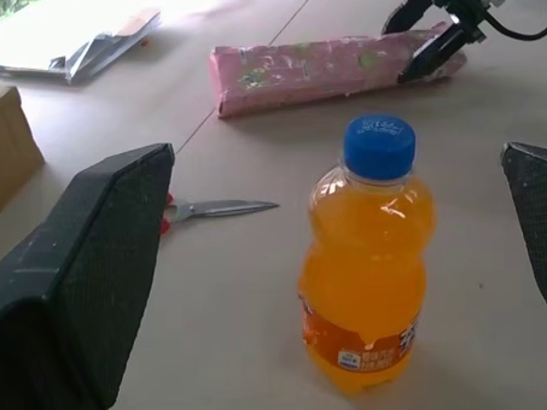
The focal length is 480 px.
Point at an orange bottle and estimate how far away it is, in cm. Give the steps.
Pixel: (365, 255)
Edge pixels: (310, 245), (424, 262)
Size in pixels = sqrt((424 - 310)^2 + (262 - 245)^2) = 115 px
True size: about 5.0 cm
Depth = focal length * true size / size in pixels = 480 * 5.0 / 115 = 20.9 cm
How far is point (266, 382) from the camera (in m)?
0.257
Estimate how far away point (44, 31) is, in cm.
64.6
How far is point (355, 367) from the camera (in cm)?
22.8
